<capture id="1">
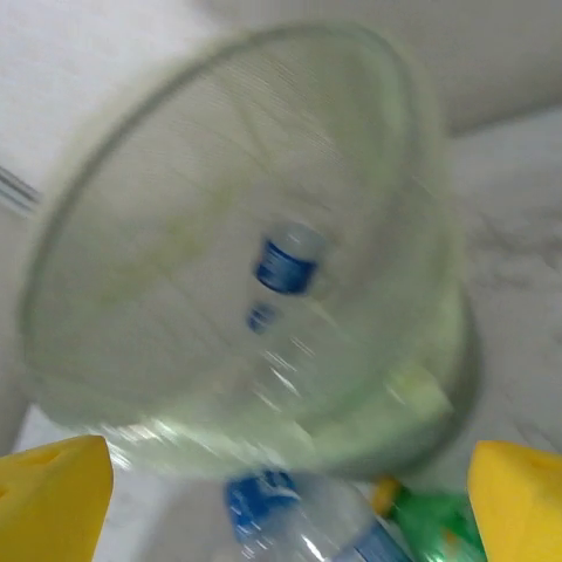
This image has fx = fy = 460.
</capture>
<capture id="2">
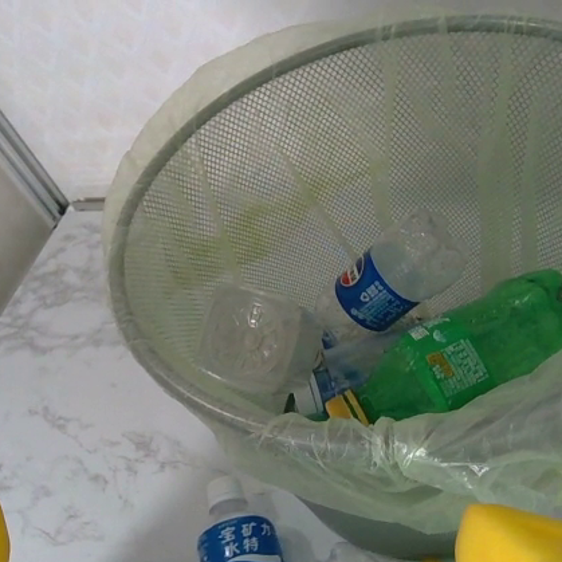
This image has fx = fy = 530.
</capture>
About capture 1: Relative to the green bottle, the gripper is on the left.
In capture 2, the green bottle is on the right.
